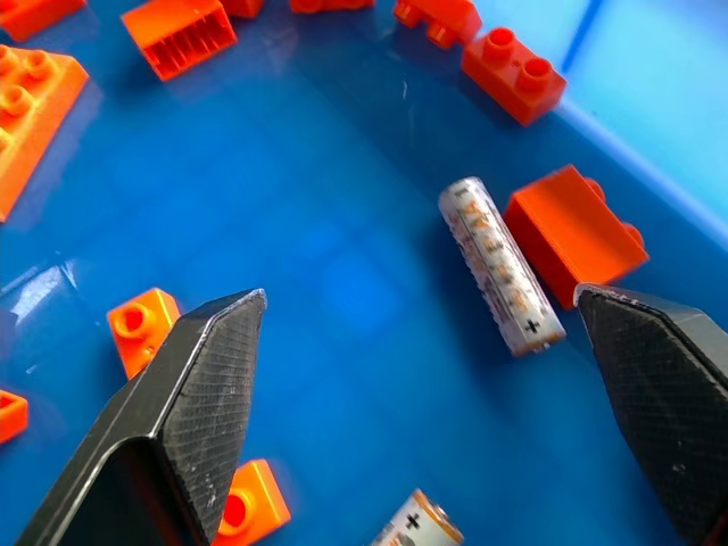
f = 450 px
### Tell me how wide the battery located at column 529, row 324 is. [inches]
0.5

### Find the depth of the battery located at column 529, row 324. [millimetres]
112

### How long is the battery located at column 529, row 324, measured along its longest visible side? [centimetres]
5.0

